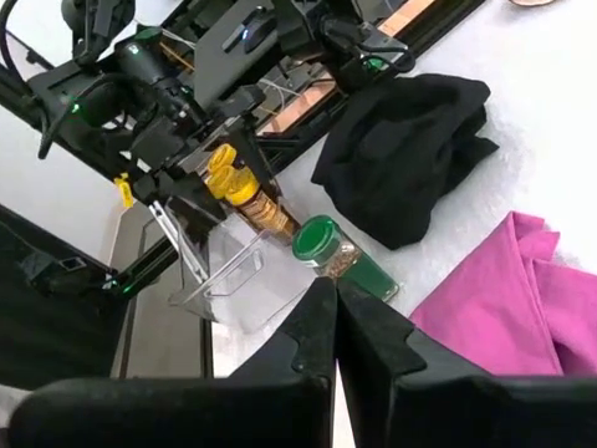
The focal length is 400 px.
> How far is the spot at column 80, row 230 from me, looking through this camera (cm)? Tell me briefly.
Looks like 283.5 centimeters.
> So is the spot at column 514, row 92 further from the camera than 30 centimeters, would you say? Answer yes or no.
yes
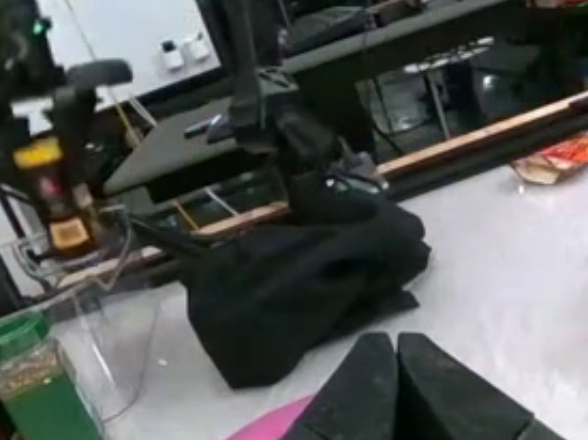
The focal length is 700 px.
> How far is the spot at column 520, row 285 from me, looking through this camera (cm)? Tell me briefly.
Looks like 49.3 centimeters.
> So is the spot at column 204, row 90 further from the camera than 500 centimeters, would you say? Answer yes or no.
no
